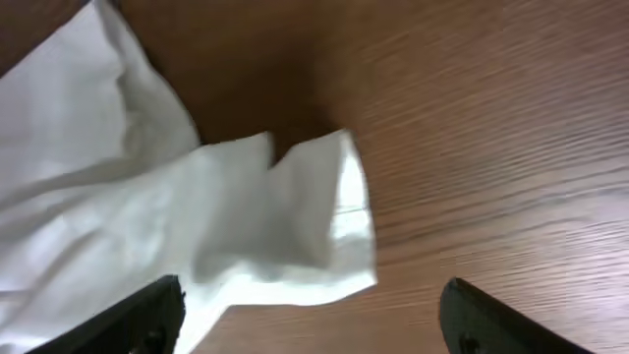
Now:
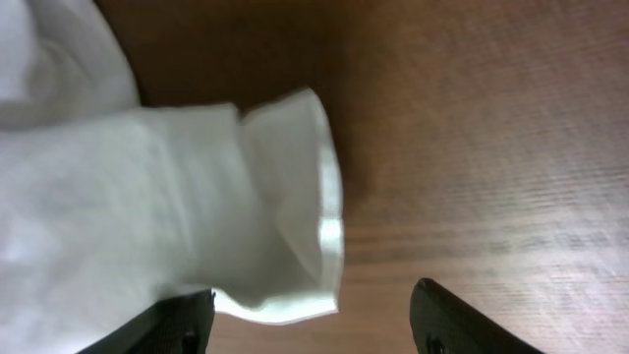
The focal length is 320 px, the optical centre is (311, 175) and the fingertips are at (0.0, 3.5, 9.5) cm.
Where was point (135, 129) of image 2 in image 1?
[198, 160]
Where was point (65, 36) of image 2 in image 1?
[144, 107]
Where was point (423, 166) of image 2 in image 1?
[423, 157]
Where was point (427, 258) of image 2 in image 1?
[442, 232]
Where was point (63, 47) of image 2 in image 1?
[143, 114]
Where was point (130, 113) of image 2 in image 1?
[194, 151]
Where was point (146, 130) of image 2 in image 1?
[207, 158]
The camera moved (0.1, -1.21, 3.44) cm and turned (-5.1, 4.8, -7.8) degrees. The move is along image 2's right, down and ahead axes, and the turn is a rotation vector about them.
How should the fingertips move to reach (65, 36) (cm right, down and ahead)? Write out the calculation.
Same point in image 1: (144, 107)
Lens distortion: small
With the camera's turn undone = (144, 107) rotated by (5.1, -4.8, 7.8) degrees = (117, 47)
Shift in x = 117 - 65 = 52 px
Pixels from centre = 117 - 311 = -194 px
Depth = (focal length * move right - pixels from centre * move ahead) / shift = (320 * 0.1 - (-194) * 3.44) / 52 = (32 - (-667.36)) / 52 = 699.36 / 52 = 13.4 cm
Right of the camera: about -10.5 cm
Down from the camera: about -5.9 cm
Offset = (right, down, depth) - fingertips = (-10.5, -5.9, 13.4) - (0.0, 3.5, 9.5) = (-10.5, -9.4, 3.9) cm
Between the fingers? no
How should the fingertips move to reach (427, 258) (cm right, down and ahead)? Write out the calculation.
Same point in image 1: (442, 232)
Lens distortion: small
With the camera's turn undone = (442, 232) rotated by (5.1, -4.8, 7.8) degrees = (404, 217)
Shift in y = 217 - 258 = -41 px
Pixels from centre = 217 - 175 = 42 px
Depth = (focal length * move down - pixels from centre * move ahead) / shift = (320 * (-1.21) - 42 * 3.44) / (-41) = (-387.2 - 144.48) / (-41) = -531.68 / (-41) = 13.0 cm
Right of the camera = (x - centre x) * depth / focal length = (427 - 311) * 13.0 / 320 = 4.7 cm
Down from the camera = (y - centre y) * depth / focal length = (258 - 175) * 13.0 / 320 = 3.4 cm
Offset = (right, down, depth) - fingertips = (4.7, 3.4, 13.0) - (0.0, 3.5, 9.5) = (4.7, -0.1, 3.5) cm
Between the fingers? no
